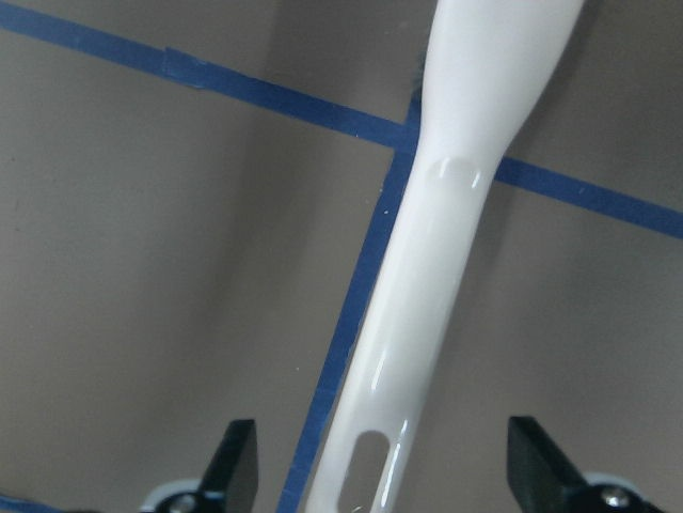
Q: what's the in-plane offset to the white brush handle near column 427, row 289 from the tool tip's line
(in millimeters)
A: Right: 12 mm, up: 52 mm.
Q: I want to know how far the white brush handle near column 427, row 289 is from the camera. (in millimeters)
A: 139 mm.
